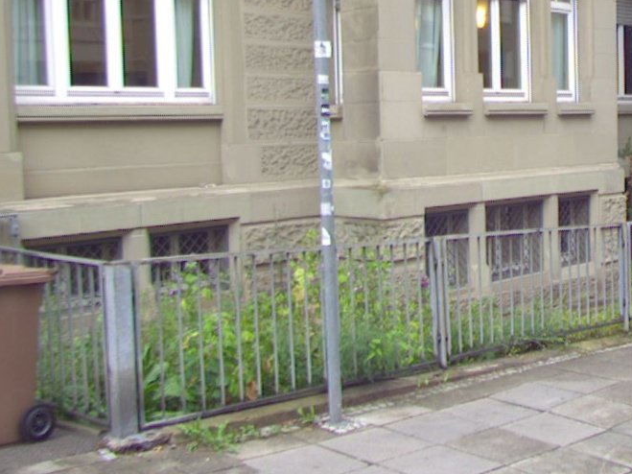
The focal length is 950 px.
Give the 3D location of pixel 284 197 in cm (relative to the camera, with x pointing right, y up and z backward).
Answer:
(-29, 40, -1016)

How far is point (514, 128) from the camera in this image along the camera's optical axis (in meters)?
10.9

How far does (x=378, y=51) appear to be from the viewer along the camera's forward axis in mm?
9624

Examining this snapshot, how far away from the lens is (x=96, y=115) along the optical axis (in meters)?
8.98

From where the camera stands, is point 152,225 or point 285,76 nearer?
point 152,225

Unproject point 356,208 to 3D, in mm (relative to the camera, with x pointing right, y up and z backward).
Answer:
(445, 283, -10022)

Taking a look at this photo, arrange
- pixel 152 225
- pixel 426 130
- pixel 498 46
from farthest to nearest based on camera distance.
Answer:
pixel 498 46
pixel 426 130
pixel 152 225

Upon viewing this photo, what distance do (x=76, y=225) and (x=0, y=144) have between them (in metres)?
0.90

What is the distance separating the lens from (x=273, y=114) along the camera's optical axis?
10.1m

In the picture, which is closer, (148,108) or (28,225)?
(28,225)

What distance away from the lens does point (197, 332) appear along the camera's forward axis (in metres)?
6.46

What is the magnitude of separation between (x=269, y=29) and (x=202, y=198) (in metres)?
1.82

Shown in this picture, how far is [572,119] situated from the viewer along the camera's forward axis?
37.9 feet

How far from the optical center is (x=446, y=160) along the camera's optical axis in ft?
33.5

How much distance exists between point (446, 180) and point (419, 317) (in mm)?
3133

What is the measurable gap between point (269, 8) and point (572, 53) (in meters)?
4.25

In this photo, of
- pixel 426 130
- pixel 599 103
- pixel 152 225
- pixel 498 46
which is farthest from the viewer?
pixel 599 103

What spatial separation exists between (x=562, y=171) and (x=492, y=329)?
385 centimetres

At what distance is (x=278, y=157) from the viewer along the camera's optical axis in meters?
10.1

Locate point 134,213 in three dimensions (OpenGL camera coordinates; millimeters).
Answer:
(-1603, 220, -9153)

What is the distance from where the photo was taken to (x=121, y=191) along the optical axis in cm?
914

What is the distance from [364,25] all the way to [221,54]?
4.80ft

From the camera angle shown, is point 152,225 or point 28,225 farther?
point 152,225
